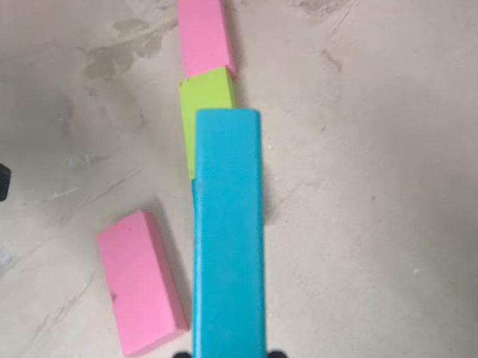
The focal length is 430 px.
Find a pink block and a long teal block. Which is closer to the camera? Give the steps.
Pink block: pixel (147, 306), depth ≈ 20.4 cm
Long teal block: pixel (228, 311), depth ≈ 9.0 cm
Compare the depths: 9.0 < 20.4
Answer: long teal block
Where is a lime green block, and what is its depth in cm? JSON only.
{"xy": [207, 90], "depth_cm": 24.4}
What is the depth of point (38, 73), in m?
0.31
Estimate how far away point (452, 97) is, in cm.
21.9
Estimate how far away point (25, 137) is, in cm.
28.9
